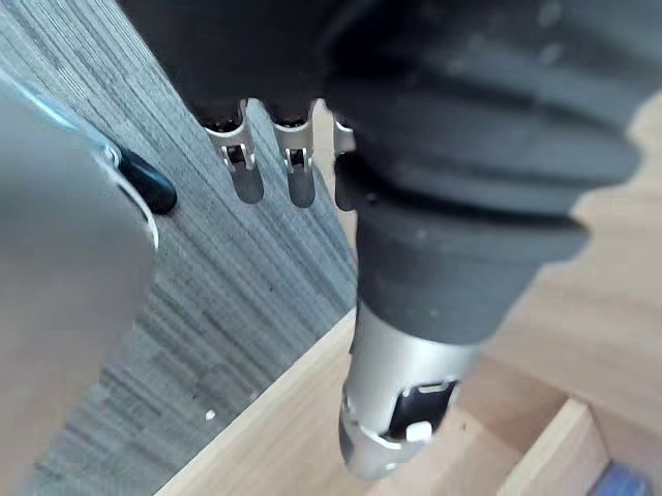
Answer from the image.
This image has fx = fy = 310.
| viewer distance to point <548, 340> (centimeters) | 33.1 |
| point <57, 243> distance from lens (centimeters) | 12.2 |
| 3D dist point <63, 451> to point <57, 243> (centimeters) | 62.5 |
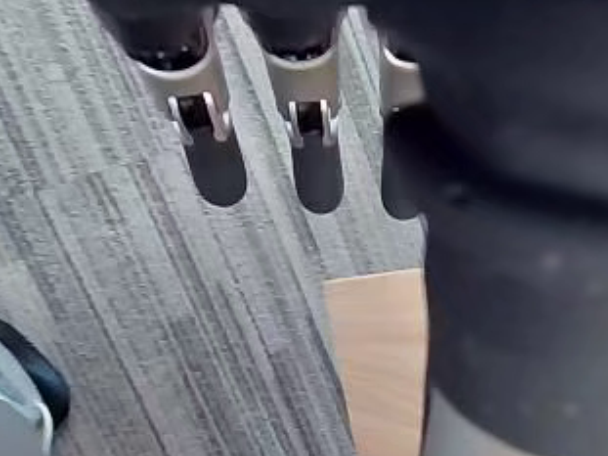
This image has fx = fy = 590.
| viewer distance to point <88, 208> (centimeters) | 58.3 |
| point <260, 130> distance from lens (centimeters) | 65.6 |
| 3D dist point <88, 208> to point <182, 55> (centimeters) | 49.0 |
